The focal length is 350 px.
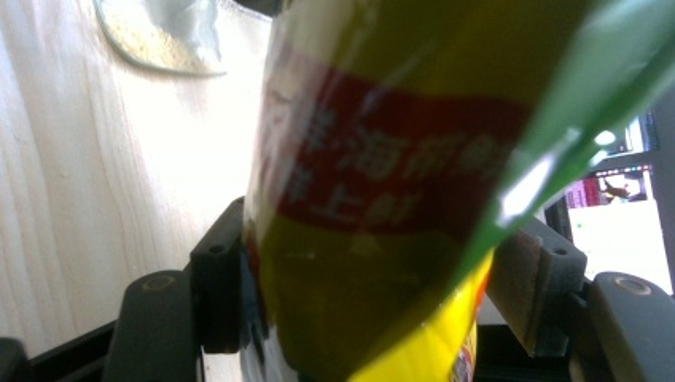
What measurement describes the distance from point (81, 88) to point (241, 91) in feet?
0.301

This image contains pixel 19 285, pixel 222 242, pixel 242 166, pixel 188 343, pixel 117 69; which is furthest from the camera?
pixel 242 166

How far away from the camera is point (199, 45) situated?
0.643 feet

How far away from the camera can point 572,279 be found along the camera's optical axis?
0.072m

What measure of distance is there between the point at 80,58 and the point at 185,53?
0.179 ft

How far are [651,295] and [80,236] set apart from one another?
0.552ft

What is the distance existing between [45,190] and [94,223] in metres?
0.020

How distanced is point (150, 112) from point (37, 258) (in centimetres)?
7.7

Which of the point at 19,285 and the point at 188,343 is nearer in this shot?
the point at 188,343

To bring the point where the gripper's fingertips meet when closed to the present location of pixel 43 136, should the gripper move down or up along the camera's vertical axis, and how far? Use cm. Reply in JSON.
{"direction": "up", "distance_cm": 2.7}

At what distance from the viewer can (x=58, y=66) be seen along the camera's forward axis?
134mm

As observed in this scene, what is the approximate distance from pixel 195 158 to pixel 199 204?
2.4cm

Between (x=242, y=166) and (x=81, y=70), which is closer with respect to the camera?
(x=81, y=70)

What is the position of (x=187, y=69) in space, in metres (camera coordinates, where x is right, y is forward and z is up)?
(-0.080, 0.185, 0.065)

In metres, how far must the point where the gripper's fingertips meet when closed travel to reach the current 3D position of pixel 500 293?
0.046

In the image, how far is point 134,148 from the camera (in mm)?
153

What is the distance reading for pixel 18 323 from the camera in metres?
0.111

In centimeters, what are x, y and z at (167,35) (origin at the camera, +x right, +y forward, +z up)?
(-8.8, 17.9, 8.0)

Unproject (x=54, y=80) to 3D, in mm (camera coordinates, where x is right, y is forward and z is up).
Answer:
(-108, 132, 42)

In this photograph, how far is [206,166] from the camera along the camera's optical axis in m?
0.184

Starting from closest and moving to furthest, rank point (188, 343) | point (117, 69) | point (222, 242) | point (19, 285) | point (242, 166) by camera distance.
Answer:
point (188, 343)
point (222, 242)
point (19, 285)
point (117, 69)
point (242, 166)

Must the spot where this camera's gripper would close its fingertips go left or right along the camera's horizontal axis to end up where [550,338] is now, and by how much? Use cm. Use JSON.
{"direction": "right", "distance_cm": 3.8}

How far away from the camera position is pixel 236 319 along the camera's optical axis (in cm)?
7.4

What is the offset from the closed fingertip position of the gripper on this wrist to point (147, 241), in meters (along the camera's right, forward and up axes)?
(-0.091, 0.038, -0.016)

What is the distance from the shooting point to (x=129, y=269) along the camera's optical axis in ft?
0.467

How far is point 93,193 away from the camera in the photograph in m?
0.136

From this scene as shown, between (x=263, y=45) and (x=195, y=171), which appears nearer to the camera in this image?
(x=195, y=171)
